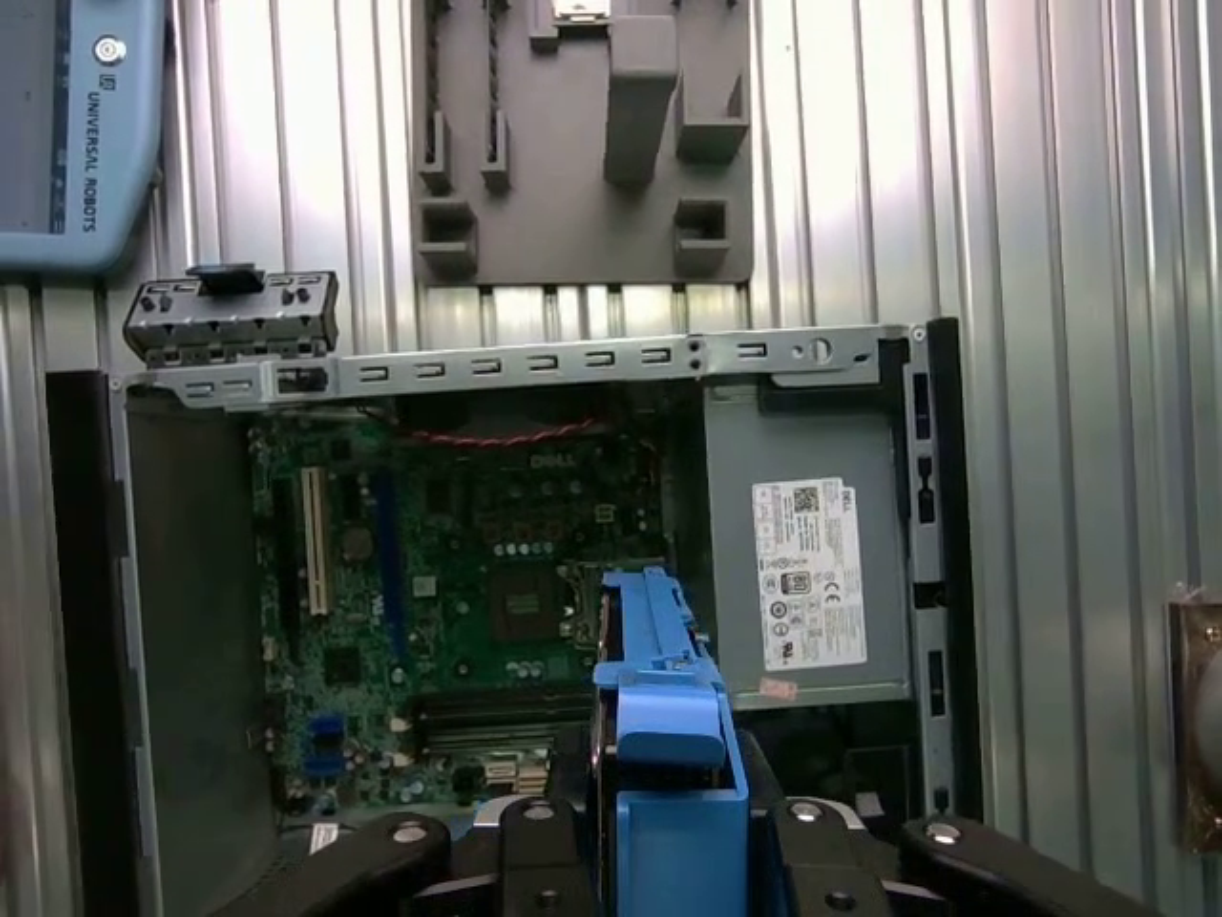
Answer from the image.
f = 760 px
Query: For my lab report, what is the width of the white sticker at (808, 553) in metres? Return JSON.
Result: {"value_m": 0.042}
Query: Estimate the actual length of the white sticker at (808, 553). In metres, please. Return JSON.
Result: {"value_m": 0.077}
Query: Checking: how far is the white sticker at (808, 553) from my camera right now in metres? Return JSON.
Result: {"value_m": 0.312}
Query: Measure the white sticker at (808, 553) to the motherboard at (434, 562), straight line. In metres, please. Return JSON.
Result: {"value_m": 0.234}
